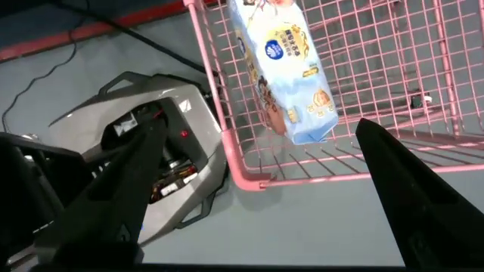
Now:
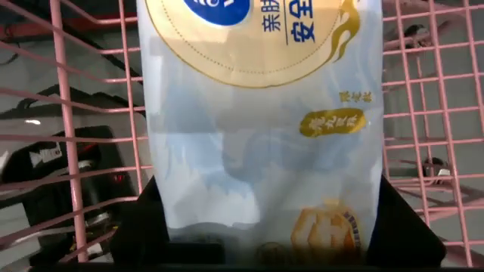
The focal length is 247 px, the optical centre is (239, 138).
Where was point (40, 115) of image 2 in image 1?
[117, 97]
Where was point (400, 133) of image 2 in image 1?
[390, 71]
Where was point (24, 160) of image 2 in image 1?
[111, 132]
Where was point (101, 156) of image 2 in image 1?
[168, 120]
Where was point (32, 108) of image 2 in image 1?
[109, 92]
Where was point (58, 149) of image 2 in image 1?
[134, 120]
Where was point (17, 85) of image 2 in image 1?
[78, 78]
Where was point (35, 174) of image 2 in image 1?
[121, 141]
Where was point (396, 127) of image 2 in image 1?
[386, 67]
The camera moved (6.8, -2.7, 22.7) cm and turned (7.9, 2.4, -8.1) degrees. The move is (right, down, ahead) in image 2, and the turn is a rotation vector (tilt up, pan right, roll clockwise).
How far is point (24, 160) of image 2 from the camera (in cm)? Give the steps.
In image 1: (111, 132)
Lens distortion: small
Corrected for the turn = (111, 132) rotated by (-7.9, -2.4, 8.1) degrees = (97, 147)
Disparity in x = 97 - 24 = 73 px
Pixels from centre = 97 - 239 = -142 px
Depth = (focal length * move right - pixels from centre * move ahead) / disparity = (247 * 6.8 - (-142) * 22.7) / 73 = (1679.6 - (-3223.4)) / 73 = 4903 / 73 = 67.2 cm
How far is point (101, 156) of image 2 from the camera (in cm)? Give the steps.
In image 1: (168, 120)
Lens distortion: small
Corrected for the turn = (168, 120) rotated by (-7.9, -2.4, 8.1) degrees = (158, 143)
Disparity in x = 158 - 101 = 57 px
Pixels from centre = 158 - 239 = -81 px
Depth = (focal length * move right - pixels from centre * move ahead) / disparity = (247 * 6.8 - (-81) * 22.7) / 57 = (1679.6 - (-1838.7)) / 57 = 3518.3 / 57 = 61.7 cm
